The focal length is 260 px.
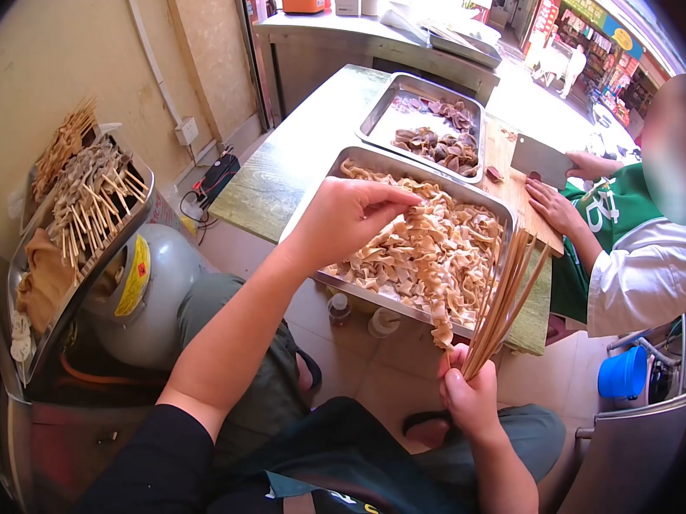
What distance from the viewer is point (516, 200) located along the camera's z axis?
1.482ft

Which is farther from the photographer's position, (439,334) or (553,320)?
(553,320)

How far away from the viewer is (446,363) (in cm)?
28.5

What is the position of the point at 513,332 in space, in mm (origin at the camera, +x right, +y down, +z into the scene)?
(281, 123, 353)

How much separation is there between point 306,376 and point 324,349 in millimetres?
129

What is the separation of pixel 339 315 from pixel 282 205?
0.41 metres

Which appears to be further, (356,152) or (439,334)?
(356,152)

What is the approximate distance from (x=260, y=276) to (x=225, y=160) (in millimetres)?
912

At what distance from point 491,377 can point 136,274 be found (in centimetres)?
51.6

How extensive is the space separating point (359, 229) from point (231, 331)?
171 millimetres

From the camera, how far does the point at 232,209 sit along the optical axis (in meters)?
0.42

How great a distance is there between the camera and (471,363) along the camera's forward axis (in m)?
0.25

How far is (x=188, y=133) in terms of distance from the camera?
0.79m

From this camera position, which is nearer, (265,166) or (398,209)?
(398,209)

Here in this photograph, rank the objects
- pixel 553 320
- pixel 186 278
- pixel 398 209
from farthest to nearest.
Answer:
1. pixel 553 320
2. pixel 186 278
3. pixel 398 209

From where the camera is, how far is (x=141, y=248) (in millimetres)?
347

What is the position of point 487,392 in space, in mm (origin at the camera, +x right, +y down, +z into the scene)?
(168, 155, 242)

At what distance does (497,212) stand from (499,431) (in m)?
0.36

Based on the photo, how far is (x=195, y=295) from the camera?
35.4 centimetres

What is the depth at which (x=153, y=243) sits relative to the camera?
0.40 m

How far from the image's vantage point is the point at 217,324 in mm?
263

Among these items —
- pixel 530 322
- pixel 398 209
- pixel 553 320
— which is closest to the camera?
pixel 398 209

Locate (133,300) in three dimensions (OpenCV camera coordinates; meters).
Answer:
(-0.334, 0.072, 0.319)
